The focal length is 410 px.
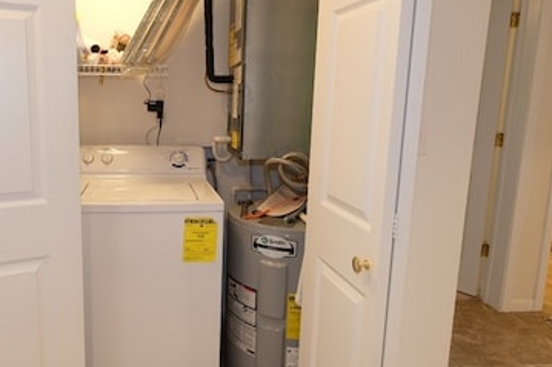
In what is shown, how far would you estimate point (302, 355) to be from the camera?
158cm

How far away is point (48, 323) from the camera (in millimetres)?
1285

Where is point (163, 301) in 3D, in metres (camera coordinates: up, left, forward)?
(-0.48, 0.47, 1.65)

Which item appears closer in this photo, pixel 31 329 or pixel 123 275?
pixel 31 329

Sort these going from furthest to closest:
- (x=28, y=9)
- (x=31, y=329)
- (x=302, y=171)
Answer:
(x=302, y=171) > (x=31, y=329) > (x=28, y=9)

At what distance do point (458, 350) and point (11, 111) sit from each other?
249 centimetres

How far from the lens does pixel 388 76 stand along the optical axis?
107 centimetres

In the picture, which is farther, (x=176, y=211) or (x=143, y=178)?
(x=143, y=178)

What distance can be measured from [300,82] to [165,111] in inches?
30.7

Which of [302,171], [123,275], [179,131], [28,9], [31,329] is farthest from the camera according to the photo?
[179,131]

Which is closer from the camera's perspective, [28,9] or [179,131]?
[28,9]

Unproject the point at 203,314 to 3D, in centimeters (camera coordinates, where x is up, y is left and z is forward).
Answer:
(-54, 31, 171)

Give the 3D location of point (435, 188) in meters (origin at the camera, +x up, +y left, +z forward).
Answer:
(-0.01, -0.52, 1.55)

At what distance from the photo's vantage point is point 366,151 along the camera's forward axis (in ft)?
3.80

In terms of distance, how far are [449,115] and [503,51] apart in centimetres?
159

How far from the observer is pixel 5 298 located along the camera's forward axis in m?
1.19

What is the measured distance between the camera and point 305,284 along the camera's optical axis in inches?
61.1

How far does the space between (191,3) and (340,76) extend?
1004mm

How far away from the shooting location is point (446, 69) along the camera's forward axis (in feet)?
4.89

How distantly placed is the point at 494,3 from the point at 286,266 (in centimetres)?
223

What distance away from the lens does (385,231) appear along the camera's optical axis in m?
1.10

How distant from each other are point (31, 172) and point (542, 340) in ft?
9.26

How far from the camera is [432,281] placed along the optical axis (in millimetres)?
1620
